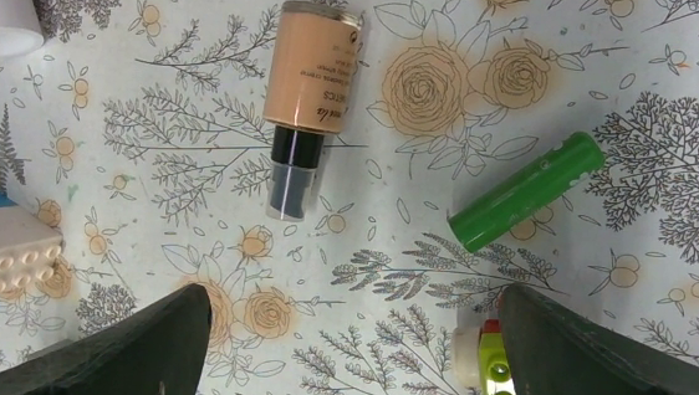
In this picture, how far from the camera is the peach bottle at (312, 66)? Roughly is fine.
roughly 0.23m
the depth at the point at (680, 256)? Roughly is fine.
roughly 0.22m
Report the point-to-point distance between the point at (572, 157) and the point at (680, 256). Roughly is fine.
roughly 0.07m
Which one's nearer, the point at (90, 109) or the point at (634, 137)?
the point at (634, 137)
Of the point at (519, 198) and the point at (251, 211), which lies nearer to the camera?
the point at (519, 198)
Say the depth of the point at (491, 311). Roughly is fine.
roughly 0.25m
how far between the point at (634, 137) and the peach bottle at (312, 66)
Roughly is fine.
roughly 0.14m
